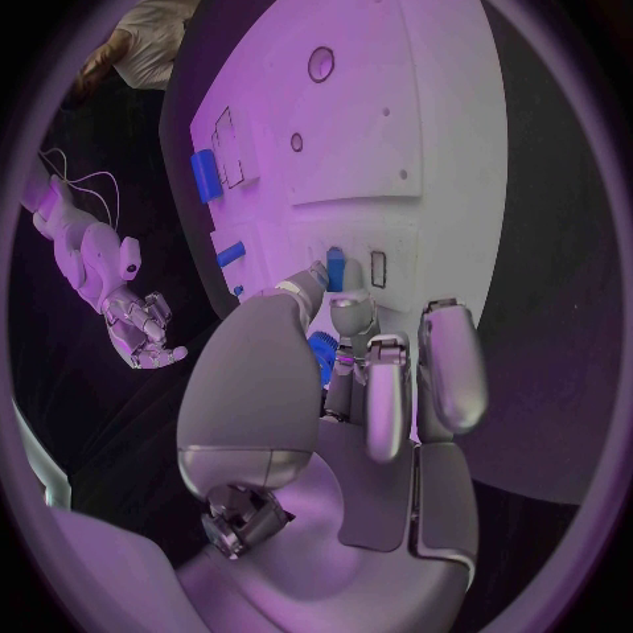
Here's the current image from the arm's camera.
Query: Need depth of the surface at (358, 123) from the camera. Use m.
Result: 0.085 meters
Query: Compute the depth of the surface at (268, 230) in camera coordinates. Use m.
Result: 0.198 meters
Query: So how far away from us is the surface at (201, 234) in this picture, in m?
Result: 0.366 meters
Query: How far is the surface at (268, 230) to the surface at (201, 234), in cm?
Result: 28.7 centimeters
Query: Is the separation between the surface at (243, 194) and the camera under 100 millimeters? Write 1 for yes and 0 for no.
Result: 0
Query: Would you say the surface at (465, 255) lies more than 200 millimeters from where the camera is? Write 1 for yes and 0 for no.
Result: 0
